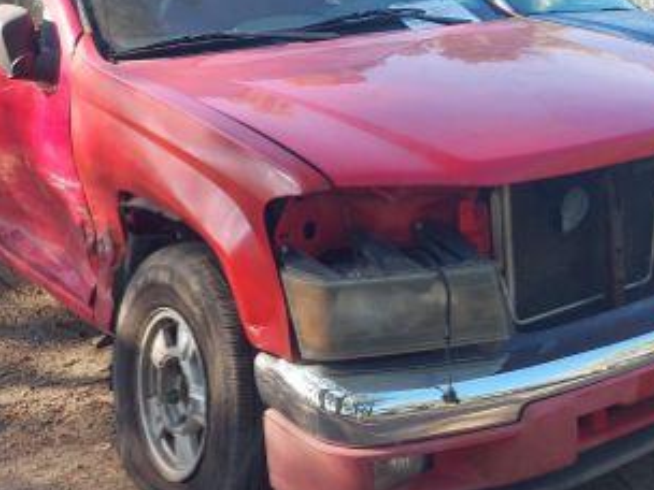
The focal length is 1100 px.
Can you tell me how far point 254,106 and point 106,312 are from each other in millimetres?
1115

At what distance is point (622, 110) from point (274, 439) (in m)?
1.35

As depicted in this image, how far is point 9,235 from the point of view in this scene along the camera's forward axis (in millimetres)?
4687

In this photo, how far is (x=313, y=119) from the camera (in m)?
2.96

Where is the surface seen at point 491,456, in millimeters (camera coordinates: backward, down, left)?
(-2795, 535, -417)

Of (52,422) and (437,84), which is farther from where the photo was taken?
(52,422)

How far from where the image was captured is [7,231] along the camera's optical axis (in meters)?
4.71

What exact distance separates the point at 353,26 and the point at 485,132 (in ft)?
4.03

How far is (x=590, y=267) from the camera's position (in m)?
3.16

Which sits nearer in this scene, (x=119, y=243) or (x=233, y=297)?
(x=233, y=297)

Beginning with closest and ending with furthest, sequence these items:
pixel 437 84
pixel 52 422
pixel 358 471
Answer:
pixel 358 471
pixel 437 84
pixel 52 422

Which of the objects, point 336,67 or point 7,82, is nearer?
point 336,67

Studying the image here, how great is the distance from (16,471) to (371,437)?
1690 mm

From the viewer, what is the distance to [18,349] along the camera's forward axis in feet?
16.3

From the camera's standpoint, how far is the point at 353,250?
2.92m

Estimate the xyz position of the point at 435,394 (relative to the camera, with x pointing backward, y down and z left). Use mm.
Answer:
(-2701, 365, -267)

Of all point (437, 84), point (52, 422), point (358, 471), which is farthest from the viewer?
point (52, 422)

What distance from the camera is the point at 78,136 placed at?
372 centimetres

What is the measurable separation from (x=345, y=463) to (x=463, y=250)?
63 centimetres

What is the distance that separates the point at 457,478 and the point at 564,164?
2.82 feet

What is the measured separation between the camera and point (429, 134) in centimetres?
287

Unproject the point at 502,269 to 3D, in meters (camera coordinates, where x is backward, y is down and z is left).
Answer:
(-2.97, 0.07, -0.47)

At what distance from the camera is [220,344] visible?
119 inches
